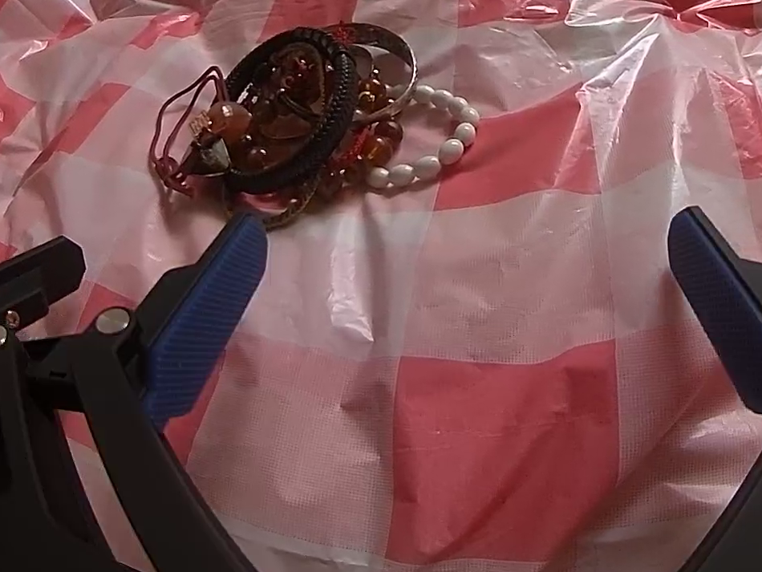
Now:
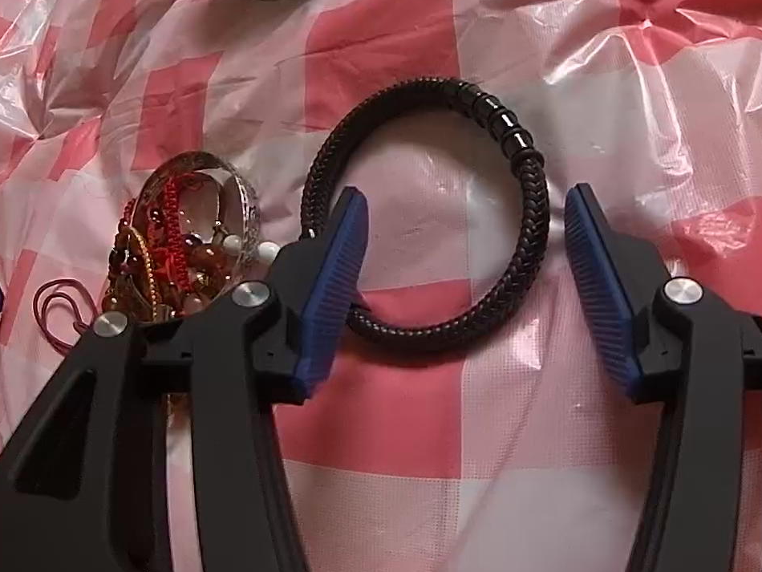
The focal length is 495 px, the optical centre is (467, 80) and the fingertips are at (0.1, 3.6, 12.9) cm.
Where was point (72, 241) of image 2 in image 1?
[175, 84]
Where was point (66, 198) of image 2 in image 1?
[169, 53]
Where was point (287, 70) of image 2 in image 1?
out of view
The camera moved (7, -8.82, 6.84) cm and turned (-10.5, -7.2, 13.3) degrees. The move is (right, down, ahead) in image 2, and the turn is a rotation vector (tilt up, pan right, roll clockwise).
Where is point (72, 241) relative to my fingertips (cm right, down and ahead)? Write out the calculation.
Match in image 1: (175, 84)
Lens distortion: too large to triangulate
Estimated depth ~ 17.4 cm
Right of the camera ~ -19.2 cm
Down from the camera ~ 7.8 cm
Offset = (right, down, depth) - fingertips = (-19.2, 7.8, 17.4) - (0.1, 3.6, 12.9) = (-19.3, 4.2, 4.5) cm
Between the fingers? no
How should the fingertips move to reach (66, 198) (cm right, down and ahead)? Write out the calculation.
Match in image 1: (169, 53)
Lens distortion: too large to triangulate
Estimated depth ~ 19.5 cm
Right of the camera ~ -21.6 cm
Down from the camera ~ 6.4 cm
Offset = (right, down, depth) - fingertips = (-21.6, 6.4, 19.5) - (0.1, 3.6, 12.9) = (-21.7, 2.8, 6.6) cm
Between the fingers? no
